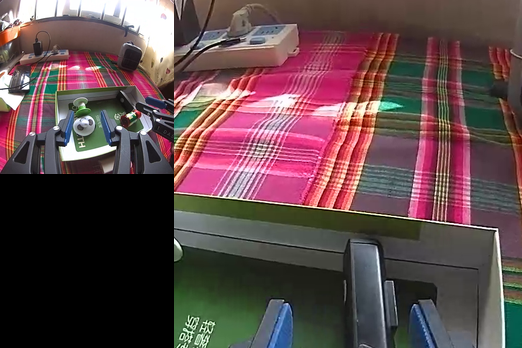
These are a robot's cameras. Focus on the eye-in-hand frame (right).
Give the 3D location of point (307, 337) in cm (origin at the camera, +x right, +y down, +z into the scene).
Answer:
(-2.0, 7.8, 16.2)

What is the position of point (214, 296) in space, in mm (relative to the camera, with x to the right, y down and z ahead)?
(-73, 65, 179)

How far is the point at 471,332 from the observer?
158 mm

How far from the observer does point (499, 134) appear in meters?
0.278

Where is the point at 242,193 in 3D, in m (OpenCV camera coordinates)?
(-0.071, 0.012, 0.239)

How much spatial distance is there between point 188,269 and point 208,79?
25.2cm

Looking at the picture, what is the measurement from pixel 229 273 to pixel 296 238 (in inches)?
1.74

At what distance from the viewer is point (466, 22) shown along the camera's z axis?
0.425m

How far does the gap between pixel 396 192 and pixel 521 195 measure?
3.43 inches

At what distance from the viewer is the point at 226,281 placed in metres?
0.186

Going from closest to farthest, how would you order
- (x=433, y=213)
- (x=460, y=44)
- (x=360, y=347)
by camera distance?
(x=360, y=347), (x=433, y=213), (x=460, y=44)

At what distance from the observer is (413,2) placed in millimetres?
436

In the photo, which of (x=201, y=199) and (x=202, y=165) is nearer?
(x=201, y=199)

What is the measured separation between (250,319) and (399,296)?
0.255 ft

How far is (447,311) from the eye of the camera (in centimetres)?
16.7

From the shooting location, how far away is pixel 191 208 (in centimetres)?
19.6

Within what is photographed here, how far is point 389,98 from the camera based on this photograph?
32.0 cm

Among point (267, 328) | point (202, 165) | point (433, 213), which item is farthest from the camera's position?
point (202, 165)

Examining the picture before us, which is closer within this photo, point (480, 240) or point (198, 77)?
point (480, 240)

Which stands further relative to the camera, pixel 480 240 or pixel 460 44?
pixel 460 44

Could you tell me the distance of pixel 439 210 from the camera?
222 millimetres

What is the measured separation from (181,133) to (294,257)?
0.171 metres

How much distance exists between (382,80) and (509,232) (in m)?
0.203
